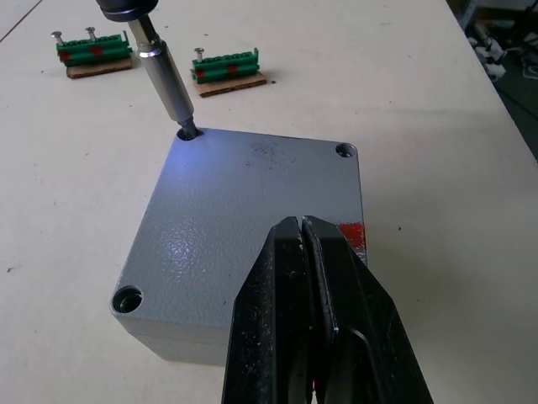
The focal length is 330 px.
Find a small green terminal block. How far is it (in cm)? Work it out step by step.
Location: (238, 65)
Edges: (193, 67), (258, 64)
Apparent size = sqrt((258 - 193)**2 + (67 - 64)**2) = 65 px
Real size ~ 4.4 cm
Depth = focal length * real size / apparent size = 330 * 4.4 / 65 = 22.3 cm
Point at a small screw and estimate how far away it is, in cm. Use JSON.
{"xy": [59, 39], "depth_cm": 21.7}
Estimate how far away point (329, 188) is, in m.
0.12
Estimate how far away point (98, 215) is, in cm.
16.7
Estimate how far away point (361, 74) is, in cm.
25.0
